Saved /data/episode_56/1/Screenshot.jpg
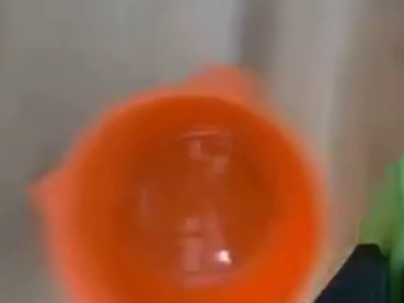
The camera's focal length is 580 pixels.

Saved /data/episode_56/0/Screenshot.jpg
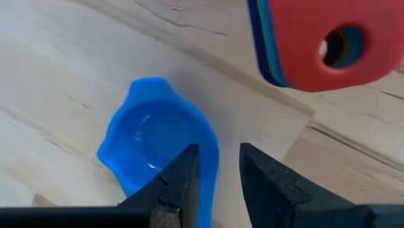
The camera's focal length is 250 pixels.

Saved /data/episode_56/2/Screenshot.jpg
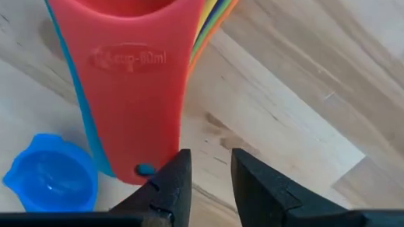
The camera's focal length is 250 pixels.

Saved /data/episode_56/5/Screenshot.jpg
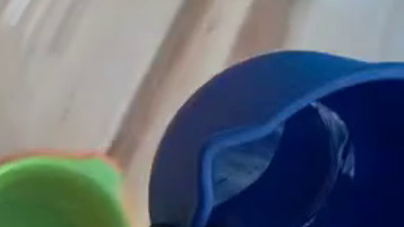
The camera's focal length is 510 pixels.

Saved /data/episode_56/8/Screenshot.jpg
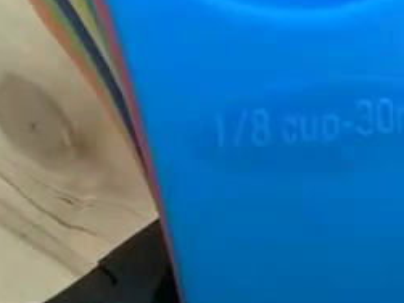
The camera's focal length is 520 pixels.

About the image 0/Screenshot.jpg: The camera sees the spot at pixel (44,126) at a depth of 15cm.
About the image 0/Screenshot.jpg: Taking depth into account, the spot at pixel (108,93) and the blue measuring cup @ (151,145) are 4cm apart.
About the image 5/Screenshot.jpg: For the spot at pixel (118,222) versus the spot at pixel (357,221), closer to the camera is the spot at pixel (357,221).
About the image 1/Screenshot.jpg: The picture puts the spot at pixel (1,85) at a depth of 24cm.
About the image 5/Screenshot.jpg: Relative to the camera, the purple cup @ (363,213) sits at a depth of 15cm.
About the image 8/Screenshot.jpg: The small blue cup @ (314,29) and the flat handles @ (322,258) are 3cm apart.
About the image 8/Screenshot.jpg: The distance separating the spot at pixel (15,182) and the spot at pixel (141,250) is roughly 8cm.
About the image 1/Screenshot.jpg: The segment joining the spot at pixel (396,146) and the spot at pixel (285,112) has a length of 5cm.
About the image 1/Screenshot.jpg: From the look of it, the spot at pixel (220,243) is 23cm from the camera.
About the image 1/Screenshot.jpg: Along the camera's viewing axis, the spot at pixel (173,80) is 24cm out.
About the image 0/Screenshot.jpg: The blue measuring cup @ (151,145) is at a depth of 13cm.
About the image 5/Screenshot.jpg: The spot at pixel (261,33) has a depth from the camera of 36cm.
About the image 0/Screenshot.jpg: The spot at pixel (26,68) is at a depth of 14cm.
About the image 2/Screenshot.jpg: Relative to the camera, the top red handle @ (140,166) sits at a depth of 11cm.
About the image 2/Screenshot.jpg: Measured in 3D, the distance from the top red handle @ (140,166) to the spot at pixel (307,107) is 11cm.
